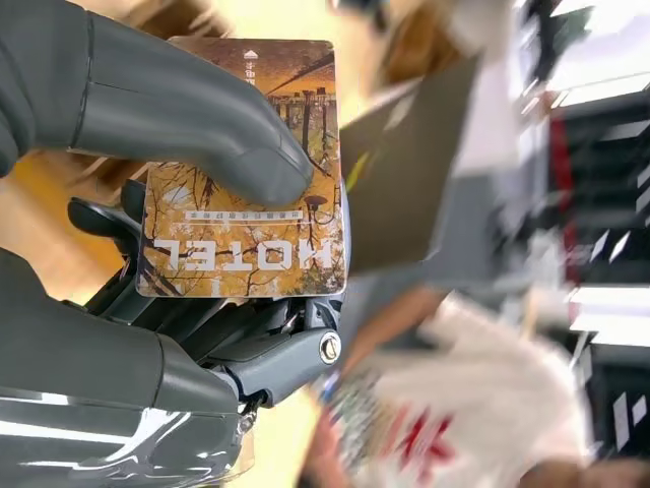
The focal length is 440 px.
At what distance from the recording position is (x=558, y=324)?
9.630 feet

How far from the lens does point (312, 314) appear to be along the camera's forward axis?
0.447ft

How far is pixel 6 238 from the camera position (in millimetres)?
308

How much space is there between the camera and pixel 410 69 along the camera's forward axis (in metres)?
0.855
